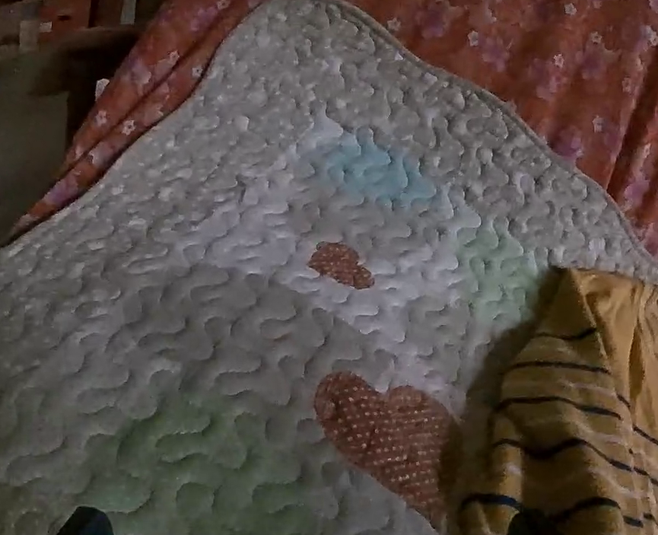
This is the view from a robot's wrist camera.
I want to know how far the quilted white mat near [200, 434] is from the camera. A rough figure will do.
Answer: I'd say 18 centimeters.
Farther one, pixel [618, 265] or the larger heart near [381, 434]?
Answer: Pixel [618, 265] lies farther out.
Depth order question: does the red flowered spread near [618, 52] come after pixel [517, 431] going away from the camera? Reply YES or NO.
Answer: YES
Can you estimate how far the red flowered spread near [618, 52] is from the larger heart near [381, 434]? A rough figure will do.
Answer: 40 centimeters
